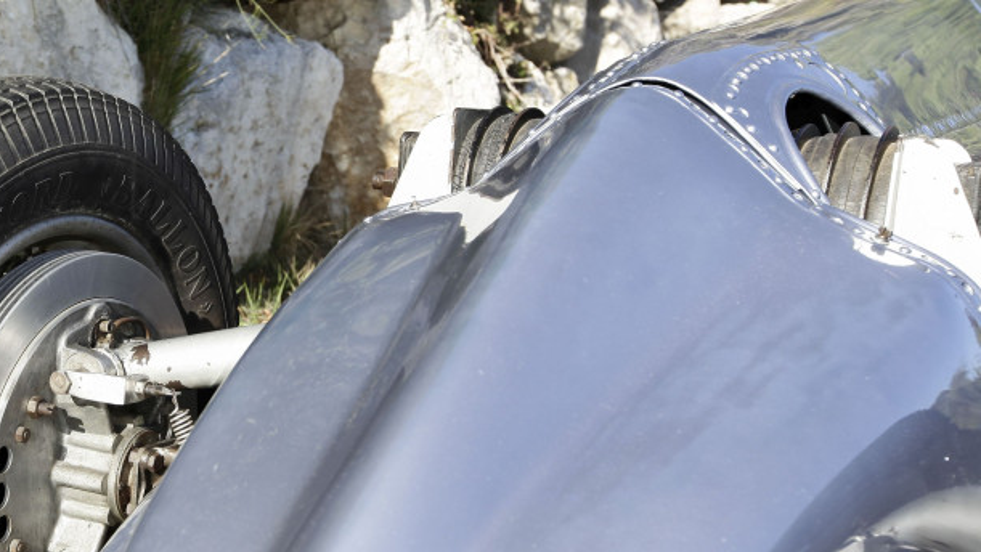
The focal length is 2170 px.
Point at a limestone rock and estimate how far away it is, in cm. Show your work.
Location: (256, 122)
Edges: (240, 263), (262, 23)
Span in the image = sqrt((262 - 240)**2 + (263 - 23)**2) = 241 px
True span ~ 41.1 cm
Depth = focal length * true span / span in the image = 2170 * 41.1 / 241 = 370.1 cm
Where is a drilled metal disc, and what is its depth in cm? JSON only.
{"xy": [0, 437], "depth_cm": 203.2}
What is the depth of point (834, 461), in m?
1.468
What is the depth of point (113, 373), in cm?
207.7
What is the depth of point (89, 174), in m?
2.189
